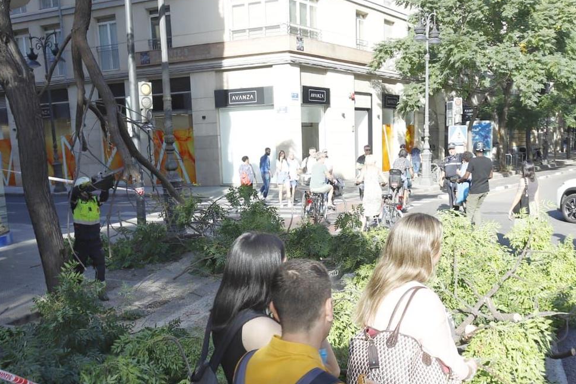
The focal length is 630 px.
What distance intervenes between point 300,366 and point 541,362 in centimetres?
321

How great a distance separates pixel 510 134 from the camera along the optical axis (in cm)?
3933

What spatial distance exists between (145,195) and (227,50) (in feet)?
60.0

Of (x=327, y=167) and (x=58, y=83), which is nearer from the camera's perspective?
(x=327, y=167)

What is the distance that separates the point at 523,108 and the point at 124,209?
22.3m

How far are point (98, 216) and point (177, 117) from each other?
21.1 m

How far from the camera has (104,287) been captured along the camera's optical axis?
584cm

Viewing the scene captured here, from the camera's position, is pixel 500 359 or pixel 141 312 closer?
pixel 500 359

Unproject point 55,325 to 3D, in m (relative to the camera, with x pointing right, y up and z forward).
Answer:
(-1.97, -1.14, 5.27)

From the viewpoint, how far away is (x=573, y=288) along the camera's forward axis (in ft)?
21.0

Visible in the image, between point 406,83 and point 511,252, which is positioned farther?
point 406,83

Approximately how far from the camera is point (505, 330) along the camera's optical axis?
4.58 m

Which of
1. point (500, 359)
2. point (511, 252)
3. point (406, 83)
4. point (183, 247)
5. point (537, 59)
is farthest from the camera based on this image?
point (406, 83)

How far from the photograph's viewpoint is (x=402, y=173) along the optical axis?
18437 mm

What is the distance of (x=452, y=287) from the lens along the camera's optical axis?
216 inches

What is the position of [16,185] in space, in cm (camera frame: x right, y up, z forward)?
(-1310, 22, 3089)

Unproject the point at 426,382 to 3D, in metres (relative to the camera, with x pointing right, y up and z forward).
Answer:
(0.56, -0.77, 2.48)

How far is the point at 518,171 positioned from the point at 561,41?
8489mm

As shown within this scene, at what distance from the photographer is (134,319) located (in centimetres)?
678

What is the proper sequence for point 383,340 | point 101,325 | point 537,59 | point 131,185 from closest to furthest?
point 383,340 → point 101,325 → point 131,185 → point 537,59

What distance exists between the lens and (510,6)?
2696 centimetres

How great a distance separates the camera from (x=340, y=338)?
5.08 metres

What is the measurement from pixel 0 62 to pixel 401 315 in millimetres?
5941
